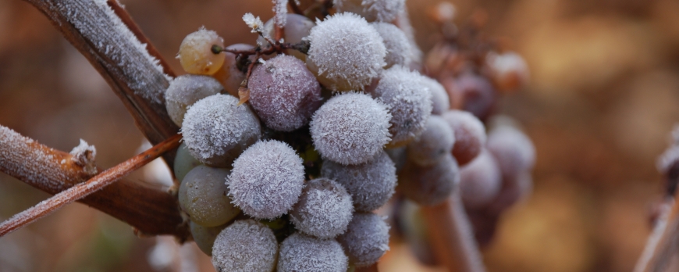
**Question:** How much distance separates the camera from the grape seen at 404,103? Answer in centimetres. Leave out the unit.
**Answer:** 10.1

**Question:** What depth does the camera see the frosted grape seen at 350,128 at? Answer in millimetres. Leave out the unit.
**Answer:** 94

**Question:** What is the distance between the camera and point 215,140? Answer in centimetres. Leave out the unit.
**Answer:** 9.4

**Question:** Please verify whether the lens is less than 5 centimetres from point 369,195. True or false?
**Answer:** false

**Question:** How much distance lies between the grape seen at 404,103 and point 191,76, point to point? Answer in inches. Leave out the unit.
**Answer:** 1.5

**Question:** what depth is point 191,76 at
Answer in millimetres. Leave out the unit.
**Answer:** 102

